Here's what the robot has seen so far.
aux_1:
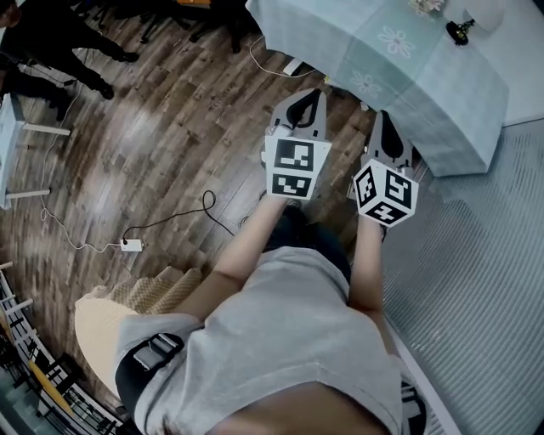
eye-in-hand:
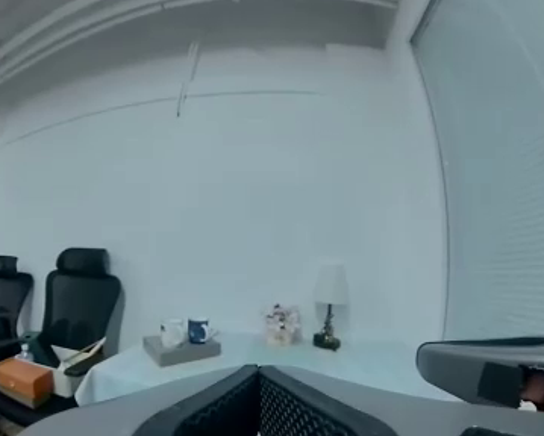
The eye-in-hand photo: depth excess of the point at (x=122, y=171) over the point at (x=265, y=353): 0.45 metres
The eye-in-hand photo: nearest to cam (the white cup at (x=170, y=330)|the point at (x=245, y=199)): The white cup at (x=170, y=330)
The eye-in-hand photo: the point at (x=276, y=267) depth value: 1.10 metres
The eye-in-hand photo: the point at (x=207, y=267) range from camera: 1.11 metres
